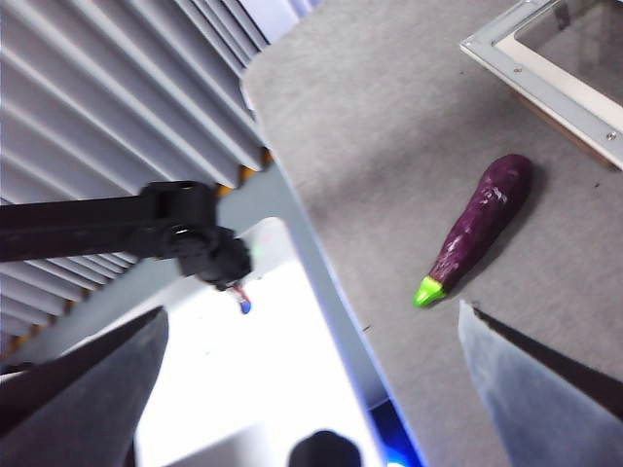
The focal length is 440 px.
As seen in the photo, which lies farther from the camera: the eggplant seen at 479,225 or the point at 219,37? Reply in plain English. Comparing the eggplant seen at 479,225 with the point at 219,37, the object at greater depth is the point at 219,37.
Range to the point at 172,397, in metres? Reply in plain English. The depth of the point at 172,397 is 0.504 metres.
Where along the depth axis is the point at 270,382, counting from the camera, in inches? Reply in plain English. The point at 270,382 is at a depth of 17.9 inches.
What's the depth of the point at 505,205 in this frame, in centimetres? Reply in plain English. The point at 505,205 is at a depth of 39.5 centimetres.
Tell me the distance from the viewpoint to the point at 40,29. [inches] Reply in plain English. Looking through the camera, the point at 40,29 is about 46.9 inches away.
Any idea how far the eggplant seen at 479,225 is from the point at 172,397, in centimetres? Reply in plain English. The vector from the eggplant seen at 479,225 to the point at 172,397 has a length of 38.4 centimetres.
